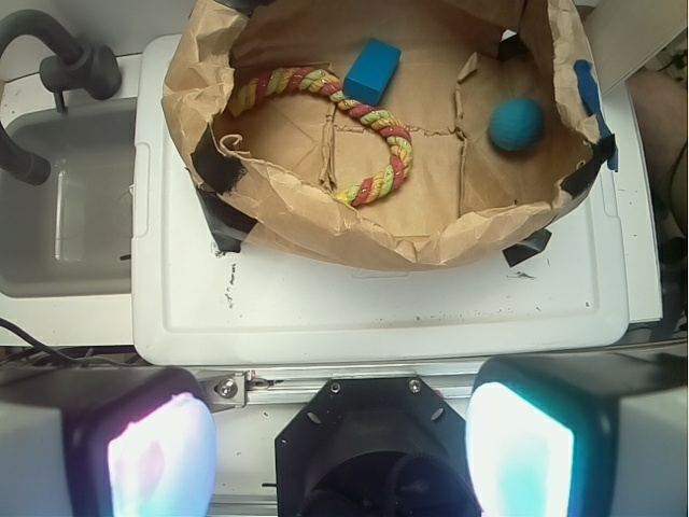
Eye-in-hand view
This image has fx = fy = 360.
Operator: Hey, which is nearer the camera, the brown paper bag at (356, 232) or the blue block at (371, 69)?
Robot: brown paper bag
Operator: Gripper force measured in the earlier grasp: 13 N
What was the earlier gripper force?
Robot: The earlier gripper force was 13 N.
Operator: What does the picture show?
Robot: An open brown paper bag holding a rope, a blue block and a blue ball sits on a white surface beside a grey sink, with gripper fingers at the bottom.
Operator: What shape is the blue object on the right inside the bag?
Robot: Round, like a ball.
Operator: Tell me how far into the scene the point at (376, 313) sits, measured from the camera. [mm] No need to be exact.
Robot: 279
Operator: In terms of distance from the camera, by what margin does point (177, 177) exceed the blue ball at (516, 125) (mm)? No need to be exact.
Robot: 39
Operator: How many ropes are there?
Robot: There is one rope.
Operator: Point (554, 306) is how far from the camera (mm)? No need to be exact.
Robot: 275
